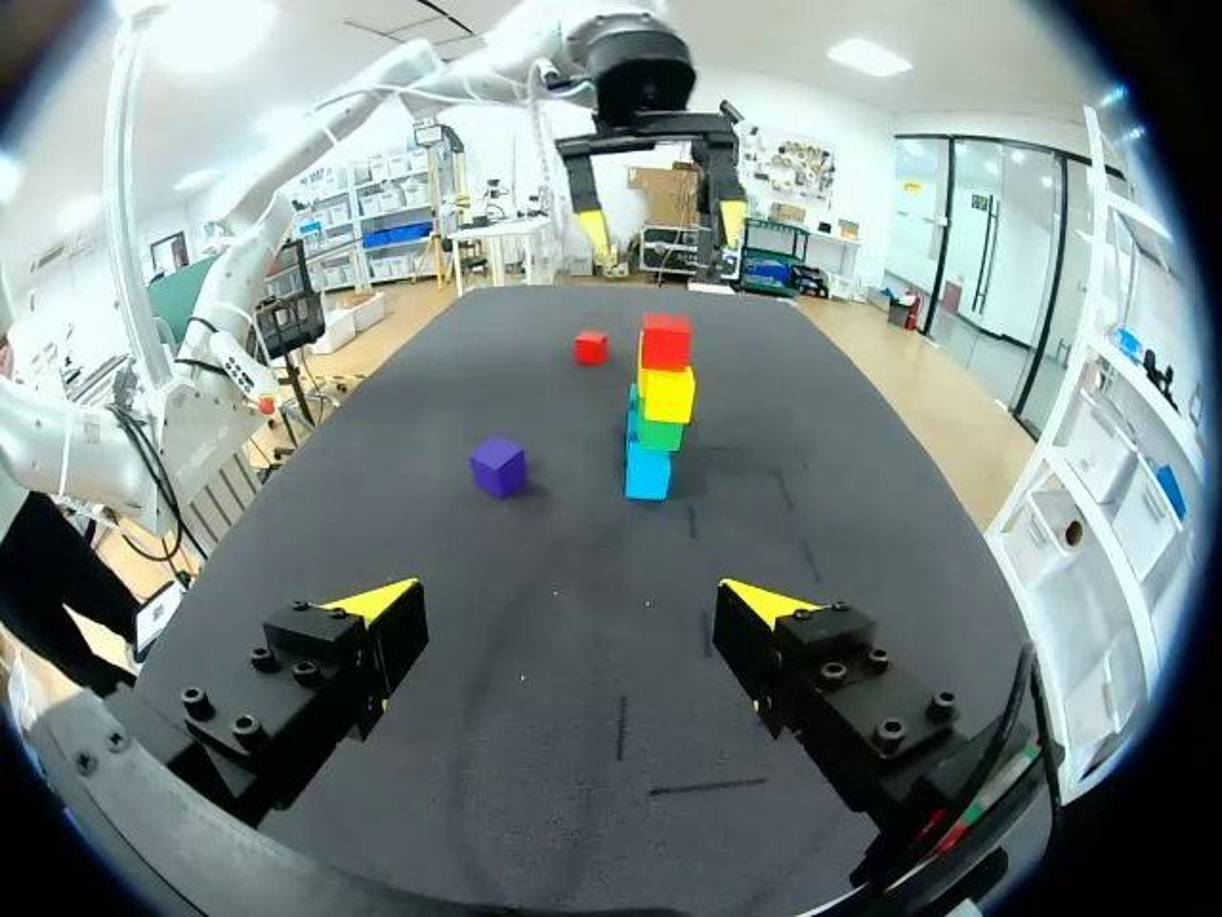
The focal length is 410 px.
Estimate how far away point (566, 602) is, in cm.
22.4
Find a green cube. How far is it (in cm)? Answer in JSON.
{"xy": [655, 434], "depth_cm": 27.2}
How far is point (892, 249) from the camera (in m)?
3.62
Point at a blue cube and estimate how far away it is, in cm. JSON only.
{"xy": [646, 482], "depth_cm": 28.7}
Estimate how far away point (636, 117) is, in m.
0.22
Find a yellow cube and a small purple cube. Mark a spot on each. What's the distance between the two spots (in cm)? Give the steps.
Yellow cube: pixel (673, 390), depth ≈ 25.7 cm
Small purple cube: pixel (499, 463), depth ≈ 28.2 cm
Gap across the image ≈ 12.7 cm
Depth gap = 28.2 - 25.7 = 2.5 cm
Distance = sqrt(gap across the image^2 + depth gap^2) = sqrt(12.7^2 + 2.5^2) = 12.9 cm
